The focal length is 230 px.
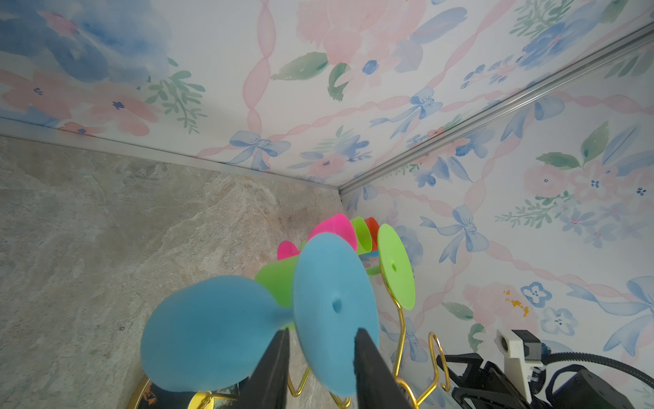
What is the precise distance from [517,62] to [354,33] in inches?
17.84

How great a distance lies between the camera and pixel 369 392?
0.07 metres

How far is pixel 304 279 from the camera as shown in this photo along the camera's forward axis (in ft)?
0.35

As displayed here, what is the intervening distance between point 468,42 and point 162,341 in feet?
1.93

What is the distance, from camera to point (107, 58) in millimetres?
251

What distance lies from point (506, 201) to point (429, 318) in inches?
16.84

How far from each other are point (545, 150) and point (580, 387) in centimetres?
56.1

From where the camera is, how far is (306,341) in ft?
0.31

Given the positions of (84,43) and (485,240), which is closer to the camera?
(84,43)

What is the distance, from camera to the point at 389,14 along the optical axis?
1.039 feet

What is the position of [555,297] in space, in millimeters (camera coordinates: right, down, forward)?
(628, 219, 616)

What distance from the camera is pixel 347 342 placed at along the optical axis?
0.383 ft

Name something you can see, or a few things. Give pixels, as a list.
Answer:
- blue wine glass (212, 329)

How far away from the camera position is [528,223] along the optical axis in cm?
65.3

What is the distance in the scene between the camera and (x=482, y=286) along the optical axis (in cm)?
70.6

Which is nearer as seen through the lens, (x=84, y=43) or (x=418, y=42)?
(x=84, y=43)

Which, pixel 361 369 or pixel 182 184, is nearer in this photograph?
pixel 361 369

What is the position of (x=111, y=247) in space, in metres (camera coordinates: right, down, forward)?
(-0.271, 0.045, 0.295)
